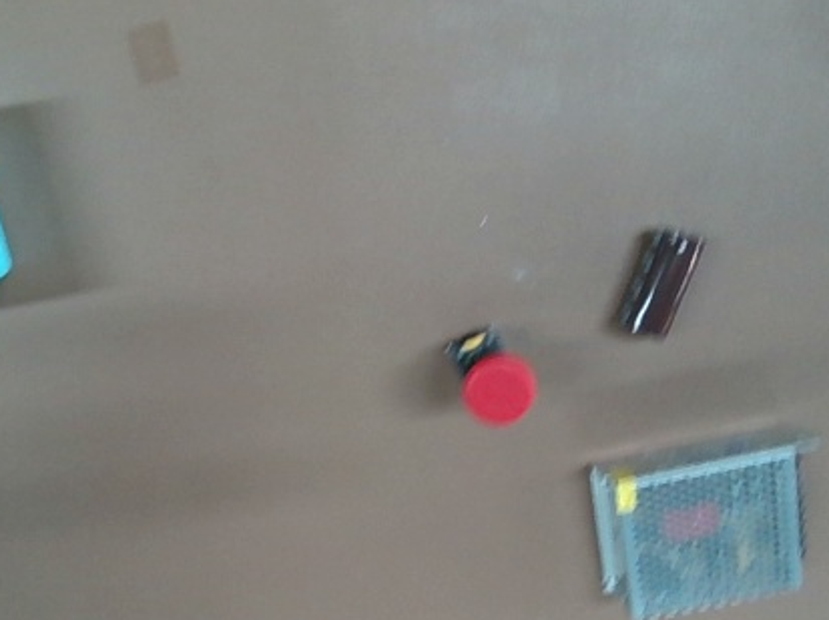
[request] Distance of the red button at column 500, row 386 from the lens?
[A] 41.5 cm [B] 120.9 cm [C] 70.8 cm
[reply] A
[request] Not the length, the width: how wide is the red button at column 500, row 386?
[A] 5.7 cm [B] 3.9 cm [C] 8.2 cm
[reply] B
